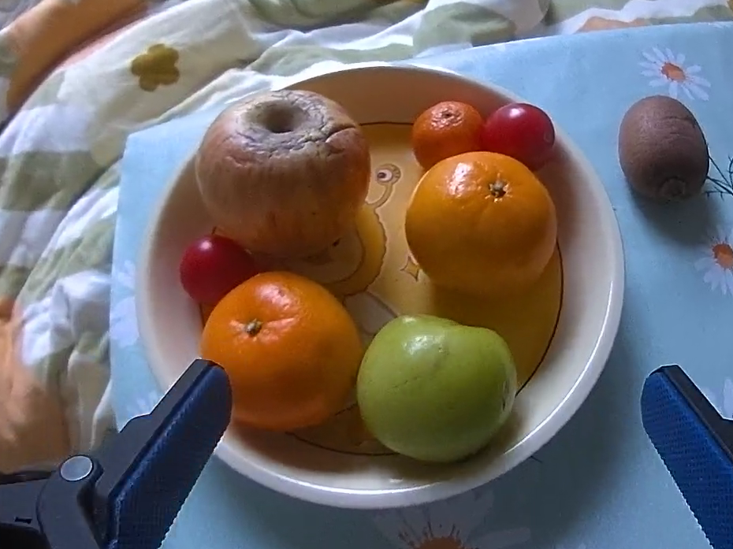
Question: For a 3 centimetres opening, is the green apple near (435, 390) narrow enough?
Answer: No

Question: i need the depth for the bowl near (558, 329)
Answer: 18.9 centimetres

Question: dist the green apple near (435, 390) to the small orange near (282, 336)?
Answer: 5.1 centimetres

